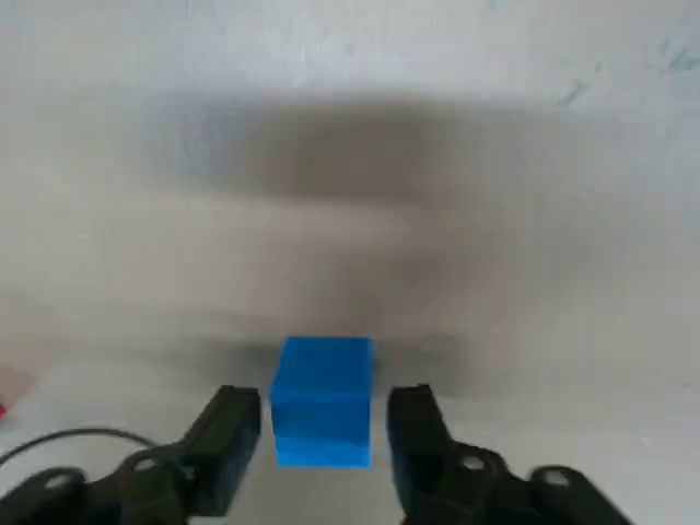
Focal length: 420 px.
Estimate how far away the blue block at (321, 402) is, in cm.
15.6
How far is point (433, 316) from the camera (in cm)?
16.6
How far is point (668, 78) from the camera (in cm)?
13.0
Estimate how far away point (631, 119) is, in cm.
13.5
